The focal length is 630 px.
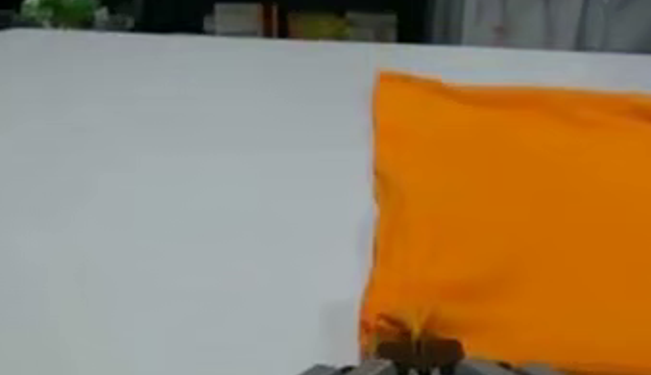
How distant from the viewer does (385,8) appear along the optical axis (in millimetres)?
1897

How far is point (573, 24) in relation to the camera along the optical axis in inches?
61.03

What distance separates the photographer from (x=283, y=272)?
35.4cm

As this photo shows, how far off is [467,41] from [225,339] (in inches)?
55.35

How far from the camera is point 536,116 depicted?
0.508 metres

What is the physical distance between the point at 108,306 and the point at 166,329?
37 mm

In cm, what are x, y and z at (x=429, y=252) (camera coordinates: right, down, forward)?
(5.4, 3.4, 32.4)

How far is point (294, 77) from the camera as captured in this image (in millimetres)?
630

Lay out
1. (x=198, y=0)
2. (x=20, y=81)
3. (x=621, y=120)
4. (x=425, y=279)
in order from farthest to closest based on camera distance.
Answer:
(x=198, y=0) > (x=20, y=81) > (x=621, y=120) > (x=425, y=279)

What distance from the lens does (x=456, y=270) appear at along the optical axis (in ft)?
1.019

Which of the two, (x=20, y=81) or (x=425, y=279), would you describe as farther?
(x=20, y=81)

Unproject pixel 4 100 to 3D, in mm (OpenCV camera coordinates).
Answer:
(-277, -75, 575)

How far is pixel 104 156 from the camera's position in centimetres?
48.0

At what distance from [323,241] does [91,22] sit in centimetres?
153.5

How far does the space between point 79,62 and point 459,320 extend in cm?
53.6

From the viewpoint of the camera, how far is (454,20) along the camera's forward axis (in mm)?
1646

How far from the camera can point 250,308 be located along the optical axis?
326 millimetres

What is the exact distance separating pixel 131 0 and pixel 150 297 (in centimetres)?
174.8

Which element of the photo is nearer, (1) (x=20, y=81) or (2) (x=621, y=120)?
(2) (x=621, y=120)

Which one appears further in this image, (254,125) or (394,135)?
(254,125)

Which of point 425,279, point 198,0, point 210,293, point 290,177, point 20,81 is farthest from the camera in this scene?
point 198,0

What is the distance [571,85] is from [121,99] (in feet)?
1.409

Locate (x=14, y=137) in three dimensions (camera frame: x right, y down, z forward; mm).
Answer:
(-239, -38, 511)
